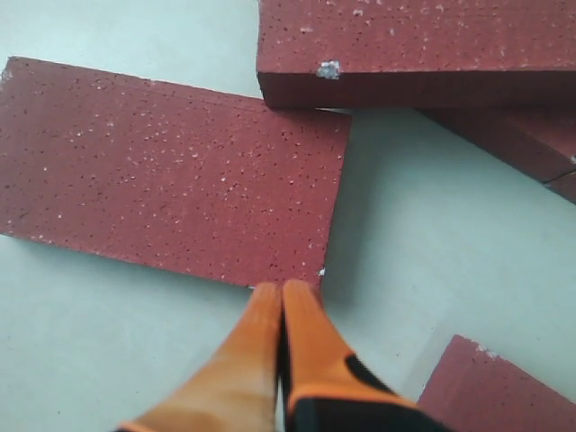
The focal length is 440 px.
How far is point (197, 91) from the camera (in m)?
0.287
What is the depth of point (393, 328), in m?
0.301
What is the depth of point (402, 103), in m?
0.269
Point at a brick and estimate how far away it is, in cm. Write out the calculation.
Position in the image: (181, 179)
Edge pixels: (146, 265), (178, 86)
Apparent size = sqrt((178 - 146)^2 + (265 - 86)^2) = 182 px
True size ≈ 11.5 cm
Distance = focal length * true size / apparent size = 440 * 11.5 / 182 = 27.8 cm
